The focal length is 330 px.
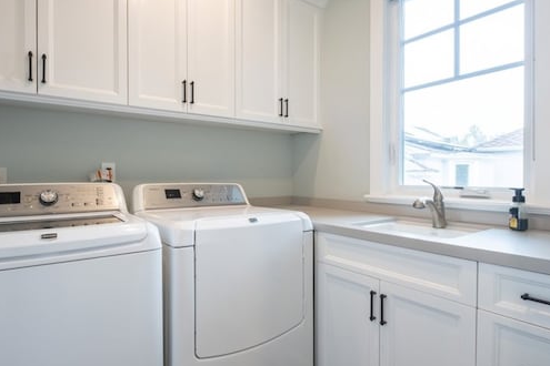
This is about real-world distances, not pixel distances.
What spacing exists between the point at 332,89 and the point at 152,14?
1.27 metres

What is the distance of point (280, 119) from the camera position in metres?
2.18

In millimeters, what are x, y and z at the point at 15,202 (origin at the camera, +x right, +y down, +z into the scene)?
(-1071, 80, 1276)

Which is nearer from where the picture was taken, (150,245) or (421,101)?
(150,245)

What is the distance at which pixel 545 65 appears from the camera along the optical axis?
4.92 feet

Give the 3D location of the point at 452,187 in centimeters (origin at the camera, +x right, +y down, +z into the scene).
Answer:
(94, 3, 187)

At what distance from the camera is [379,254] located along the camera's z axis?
1.45 metres

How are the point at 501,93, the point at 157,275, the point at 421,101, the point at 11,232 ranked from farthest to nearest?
the point at 421,101
the point at 501,93
the point at 157,275
the point at 11,232

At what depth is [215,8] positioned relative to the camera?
1840mm

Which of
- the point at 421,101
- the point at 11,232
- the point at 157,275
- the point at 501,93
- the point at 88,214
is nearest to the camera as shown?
the point at 11,232

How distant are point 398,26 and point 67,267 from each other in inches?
85.3

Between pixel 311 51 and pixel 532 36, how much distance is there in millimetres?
1209

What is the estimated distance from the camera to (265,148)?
2502 millimetres

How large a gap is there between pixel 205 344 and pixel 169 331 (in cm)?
15

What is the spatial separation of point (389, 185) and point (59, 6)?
6.42 ft

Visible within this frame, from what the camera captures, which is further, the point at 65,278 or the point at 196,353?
the point at 196,353

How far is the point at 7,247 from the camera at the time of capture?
881 millimetres

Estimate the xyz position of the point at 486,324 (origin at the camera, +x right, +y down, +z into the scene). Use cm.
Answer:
(67, 46, 114)

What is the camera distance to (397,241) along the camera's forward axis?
136 cm

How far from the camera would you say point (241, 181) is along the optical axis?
2.36m

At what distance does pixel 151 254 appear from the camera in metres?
1.15

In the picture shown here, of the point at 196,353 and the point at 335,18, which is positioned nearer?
the point at 196,353

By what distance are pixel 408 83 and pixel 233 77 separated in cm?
105
